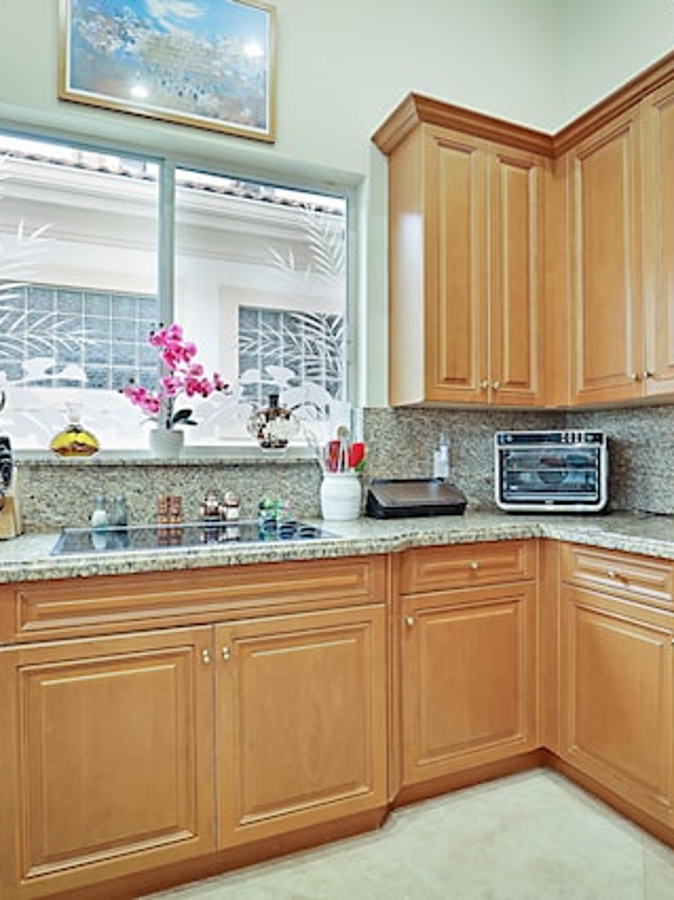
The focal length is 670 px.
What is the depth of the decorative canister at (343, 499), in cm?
261.5
